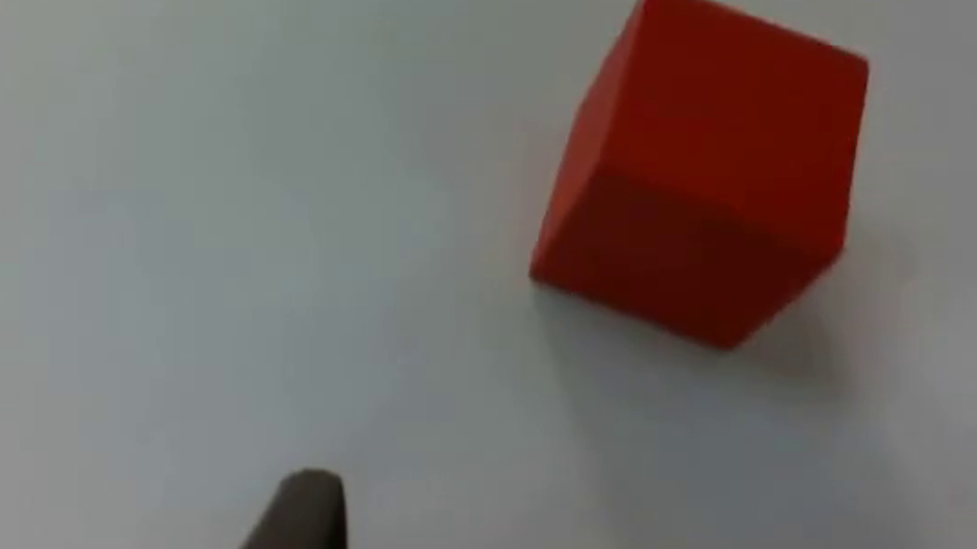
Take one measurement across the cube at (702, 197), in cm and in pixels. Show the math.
Physical size ≈ 6.6 cm
Edge pixels: (656, 323), (768, 23)
Size in the image = √((768 − 656)² + (323 − 23)²) = 320 px
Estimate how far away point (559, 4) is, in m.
0.277
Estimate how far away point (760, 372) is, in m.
0.243
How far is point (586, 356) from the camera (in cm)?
23.7
